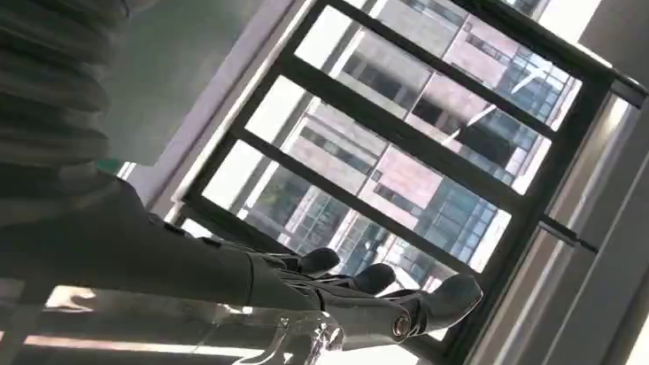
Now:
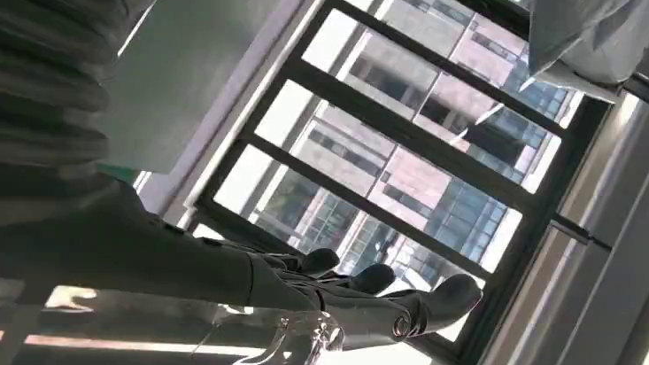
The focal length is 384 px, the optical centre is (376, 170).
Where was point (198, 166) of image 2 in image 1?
[188, 161]
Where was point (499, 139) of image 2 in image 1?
[491, 141]
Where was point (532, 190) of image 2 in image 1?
[522, 192]
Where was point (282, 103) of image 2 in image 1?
[273, 99]
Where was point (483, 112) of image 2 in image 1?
[476, 114]
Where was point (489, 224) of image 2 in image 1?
[479, 225]
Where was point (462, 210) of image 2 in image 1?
[452, 210]
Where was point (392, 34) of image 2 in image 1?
[386, 33]
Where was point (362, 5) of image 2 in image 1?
[356, 3]
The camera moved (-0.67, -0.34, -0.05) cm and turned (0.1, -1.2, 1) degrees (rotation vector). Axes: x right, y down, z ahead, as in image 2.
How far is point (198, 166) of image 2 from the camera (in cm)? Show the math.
Match in image 1: (188, 161)
Lens distortion: small
Corrected for the turn = (188, 161) rotated by (-0.1, 1.2, -1) degrees = (198, 165)
Disparity in y = 165 - 166 = -1 px, too small to triangulate
Depth ~ 215.0 cm
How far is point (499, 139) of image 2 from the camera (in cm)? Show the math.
Match in image 1: (491, 141)
Lens distortion: small
Corrected for the turn = (491, 141) rotated by (-0.1, 1.2, -1) degrees = (499, 139)
Disparity in x = 499 - 499 = 0 px, too small to triangulate
Depth ~ 258.1 cm
